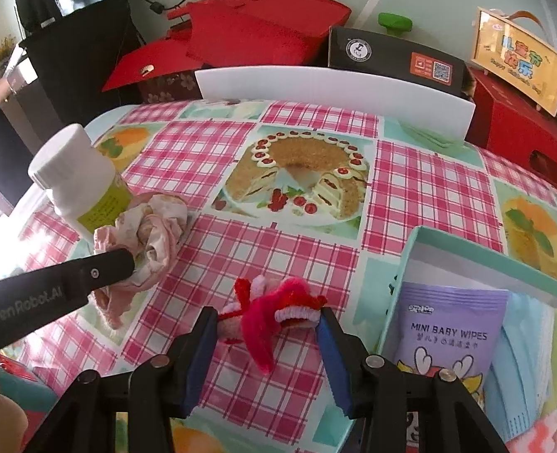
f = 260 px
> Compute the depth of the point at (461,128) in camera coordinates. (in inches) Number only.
9.8
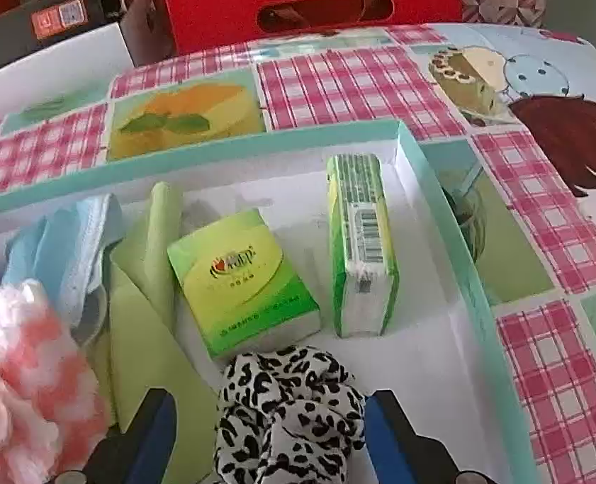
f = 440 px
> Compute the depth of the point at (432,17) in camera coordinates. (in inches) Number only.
17.3
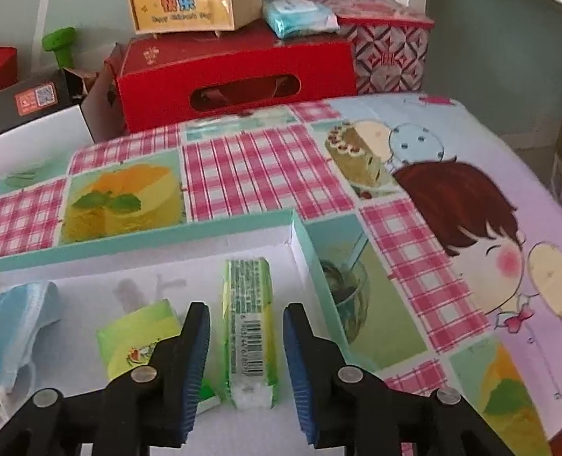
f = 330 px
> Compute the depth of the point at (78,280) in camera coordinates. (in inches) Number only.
7.9
